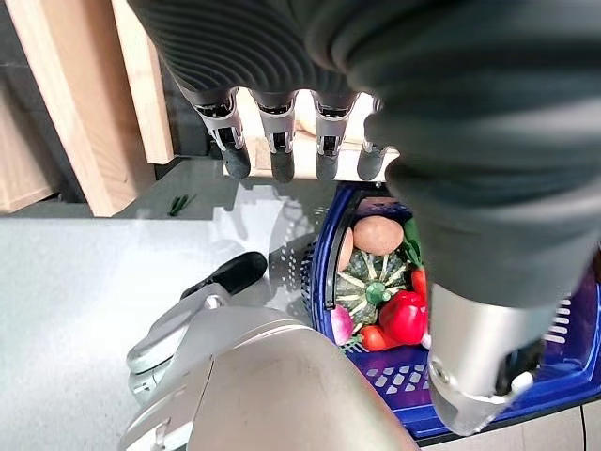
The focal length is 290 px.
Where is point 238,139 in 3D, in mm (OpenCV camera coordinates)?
(-34, -52, 149)

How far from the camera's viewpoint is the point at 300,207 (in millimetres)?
713

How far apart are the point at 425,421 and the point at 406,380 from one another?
77mm

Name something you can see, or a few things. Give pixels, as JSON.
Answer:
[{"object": "basket", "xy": [324, 255]}, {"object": "potato", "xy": [377, 236]}]

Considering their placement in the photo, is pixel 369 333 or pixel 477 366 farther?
pixel 369 333

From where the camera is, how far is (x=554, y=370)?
1.444ft

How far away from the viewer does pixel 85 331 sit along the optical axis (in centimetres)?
62.5

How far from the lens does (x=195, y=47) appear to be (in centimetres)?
7.1

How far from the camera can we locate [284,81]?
82 millimetres

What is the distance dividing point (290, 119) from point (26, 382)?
81.6cm

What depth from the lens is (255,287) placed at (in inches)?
27.38

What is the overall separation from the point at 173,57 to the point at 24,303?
77.3 cm

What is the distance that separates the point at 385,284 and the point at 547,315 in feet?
1.667

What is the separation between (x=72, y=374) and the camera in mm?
624

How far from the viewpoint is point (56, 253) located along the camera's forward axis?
610 millimetres

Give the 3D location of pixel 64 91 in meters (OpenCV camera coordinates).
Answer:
(-0.164, -0.103, 0.199)

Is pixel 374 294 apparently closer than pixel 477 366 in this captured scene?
No

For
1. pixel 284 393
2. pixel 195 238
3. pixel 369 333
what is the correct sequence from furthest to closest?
pixel 195 238 > pixel 369 333 > pixel 284 393
